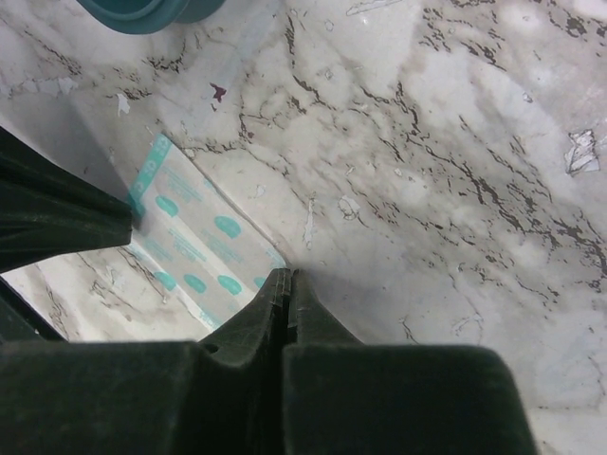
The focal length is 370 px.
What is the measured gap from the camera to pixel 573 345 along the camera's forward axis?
12.2 cm

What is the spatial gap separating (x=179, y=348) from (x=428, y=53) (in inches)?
4.09

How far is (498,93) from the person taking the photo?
0.334 ft

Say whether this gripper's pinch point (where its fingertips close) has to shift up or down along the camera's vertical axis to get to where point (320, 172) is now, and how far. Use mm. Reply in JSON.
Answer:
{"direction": "up", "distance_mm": 40}

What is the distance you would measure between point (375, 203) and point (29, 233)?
0.423ft

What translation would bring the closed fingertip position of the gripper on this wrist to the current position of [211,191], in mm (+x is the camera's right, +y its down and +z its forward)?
(-33, -35, 3)

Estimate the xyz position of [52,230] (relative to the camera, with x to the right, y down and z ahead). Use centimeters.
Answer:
(-9.8, 0.0, 14.1)

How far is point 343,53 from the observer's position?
0.113 meters

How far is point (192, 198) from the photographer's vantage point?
0.157 m

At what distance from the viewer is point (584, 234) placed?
0.108m

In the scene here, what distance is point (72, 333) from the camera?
239mm

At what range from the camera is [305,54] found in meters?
0.117

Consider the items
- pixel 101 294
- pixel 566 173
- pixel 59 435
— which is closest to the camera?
pixel 59 435

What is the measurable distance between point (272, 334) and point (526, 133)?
3.47 inches

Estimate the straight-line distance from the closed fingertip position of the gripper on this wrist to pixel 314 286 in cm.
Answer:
1.0

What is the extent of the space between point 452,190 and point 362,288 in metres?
0.050

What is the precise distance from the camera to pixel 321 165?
13.0 cm

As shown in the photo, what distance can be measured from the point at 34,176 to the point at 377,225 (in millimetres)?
122

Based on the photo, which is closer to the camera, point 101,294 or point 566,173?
point 566,173

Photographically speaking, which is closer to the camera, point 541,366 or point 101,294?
point 541,366

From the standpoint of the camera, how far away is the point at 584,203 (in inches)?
4.11

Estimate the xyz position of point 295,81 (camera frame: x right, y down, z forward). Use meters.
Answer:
(-0.004, -0.049, 0.121)

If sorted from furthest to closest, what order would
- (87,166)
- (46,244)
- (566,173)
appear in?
(87,166), (46,244), (566,173)

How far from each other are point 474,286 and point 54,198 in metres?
0.153

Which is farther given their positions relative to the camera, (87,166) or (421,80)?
(87,166)

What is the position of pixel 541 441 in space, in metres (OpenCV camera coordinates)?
(0.090, 0.081, 0.140)

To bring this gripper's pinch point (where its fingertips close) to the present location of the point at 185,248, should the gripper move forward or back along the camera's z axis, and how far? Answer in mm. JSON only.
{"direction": "forward", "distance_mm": 21}
